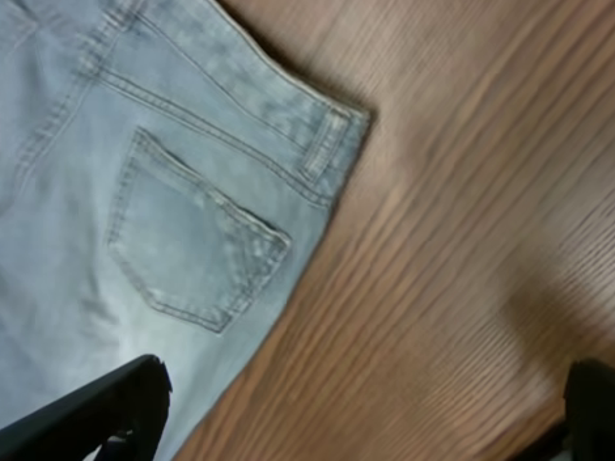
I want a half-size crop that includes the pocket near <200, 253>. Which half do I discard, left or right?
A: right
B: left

A: right

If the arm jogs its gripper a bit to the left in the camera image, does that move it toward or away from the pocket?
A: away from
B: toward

B: toward

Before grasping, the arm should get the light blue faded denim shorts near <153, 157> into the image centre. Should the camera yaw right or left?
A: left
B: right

A: left

